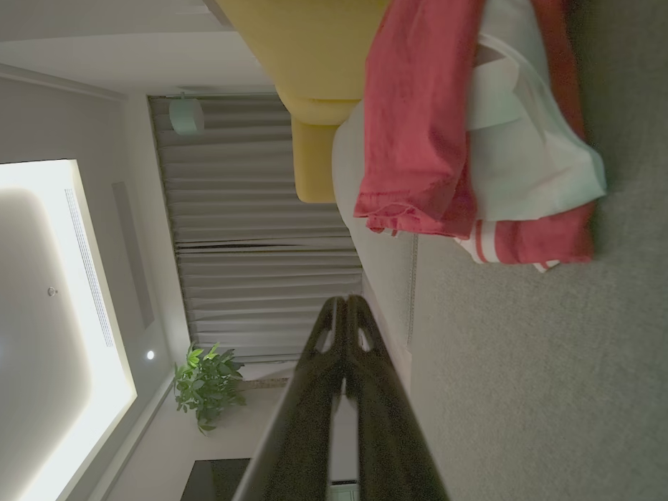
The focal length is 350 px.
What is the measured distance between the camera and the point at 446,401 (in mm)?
284

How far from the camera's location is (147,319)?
12.339ft

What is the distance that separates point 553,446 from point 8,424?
314.8cm

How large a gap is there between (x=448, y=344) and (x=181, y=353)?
4446mm

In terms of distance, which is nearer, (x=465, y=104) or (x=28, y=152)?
(x=465, y=104)

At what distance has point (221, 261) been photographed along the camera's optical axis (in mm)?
3926

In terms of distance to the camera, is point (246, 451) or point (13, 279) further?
point (246, 451)

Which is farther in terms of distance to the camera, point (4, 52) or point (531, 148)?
point (4, 52)

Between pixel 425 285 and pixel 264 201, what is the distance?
3.547 metres

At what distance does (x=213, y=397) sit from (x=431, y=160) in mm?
3606

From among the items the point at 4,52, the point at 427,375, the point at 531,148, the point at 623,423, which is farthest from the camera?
the point at 4,52

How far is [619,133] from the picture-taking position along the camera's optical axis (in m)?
0.129

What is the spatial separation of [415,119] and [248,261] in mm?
3880

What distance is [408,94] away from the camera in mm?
196

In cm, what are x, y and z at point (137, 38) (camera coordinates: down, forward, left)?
(-97.1, 168.2, 89.7)

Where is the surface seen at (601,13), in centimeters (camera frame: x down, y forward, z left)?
(-9.3, 13.7, -10.4)

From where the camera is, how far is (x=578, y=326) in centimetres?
14.5

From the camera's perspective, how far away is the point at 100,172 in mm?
3121

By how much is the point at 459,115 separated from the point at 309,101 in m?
1.567

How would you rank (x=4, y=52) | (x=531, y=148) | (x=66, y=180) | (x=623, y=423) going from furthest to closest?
(x=66, y=180) → (x=4, y=52) → (x=531, y=148) → (x=623, y=423)

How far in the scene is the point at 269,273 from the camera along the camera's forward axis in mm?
3979

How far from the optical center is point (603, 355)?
13.2 cm

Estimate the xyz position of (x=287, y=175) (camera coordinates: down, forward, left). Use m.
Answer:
(-0.765, 3.700, 0.471)
